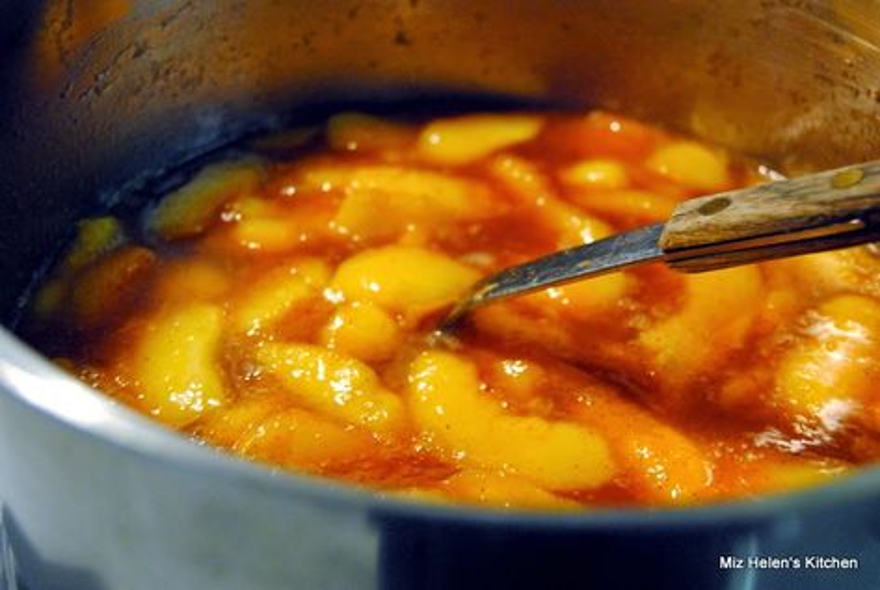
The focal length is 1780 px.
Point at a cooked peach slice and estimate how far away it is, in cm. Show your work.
Position in the image: (499, 430)
Edge pixels: (408, 386), (605, 481)
Size in pixels = sqrt((605 - 408)^2 + (481 - 386)^2) = 219 px
Real size: about 5.8 cm
Distance from the camera = focal length * real size / size in pixels = 1780 * 5.8 / 219 = 47.1 cm
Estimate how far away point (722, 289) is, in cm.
52.5
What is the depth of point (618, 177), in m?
0.579
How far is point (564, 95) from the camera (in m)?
0.628
